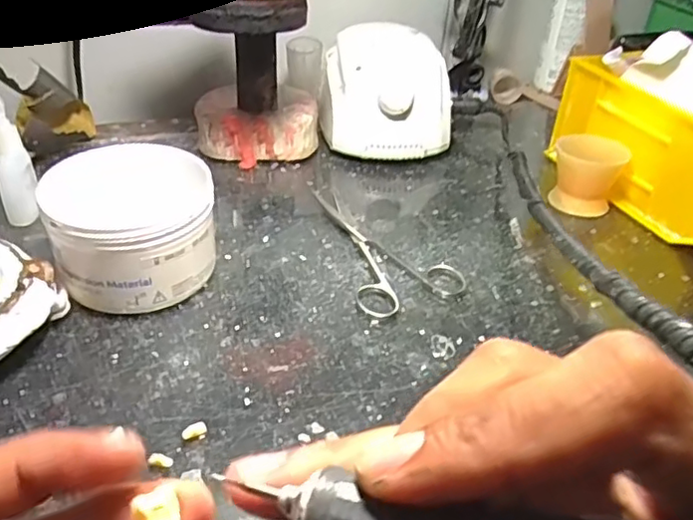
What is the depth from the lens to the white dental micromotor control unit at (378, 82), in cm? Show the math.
Edges: (386, 22), (386, 160)
Physical size across the line of sight ≈ 11.8 cm
Size in the image = 160 − 22 = 138 px
Focal length ≈ 630 px
Depth = focal length × physical size ÷ size in the image = 630 × 11.8 ÷ 138 = 53.9 cm
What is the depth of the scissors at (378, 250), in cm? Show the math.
Edges: (311, 193), (466, 281)
Physical size across the line of sight ≈ 11.9 cm
Size in the image = √((466 − 311)² + (281 − 193)²) = 178 px
Depth = focal length × physical size ÷ size in the image = 630 × 11.9 ÷ 178 = 42.1 cm
